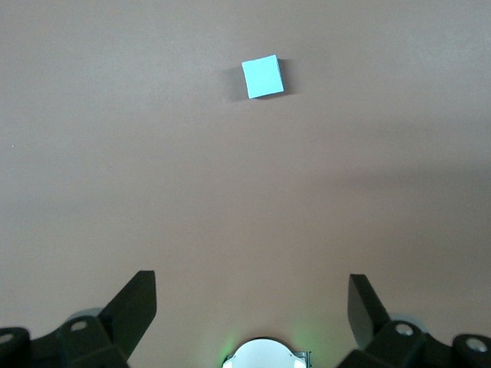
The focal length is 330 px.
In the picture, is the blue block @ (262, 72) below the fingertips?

no

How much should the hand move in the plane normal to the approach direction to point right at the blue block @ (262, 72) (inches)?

left: 0.3in, up: 7.4in

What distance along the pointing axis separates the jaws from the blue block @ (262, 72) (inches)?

15.4in

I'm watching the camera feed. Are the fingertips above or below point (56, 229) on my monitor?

below

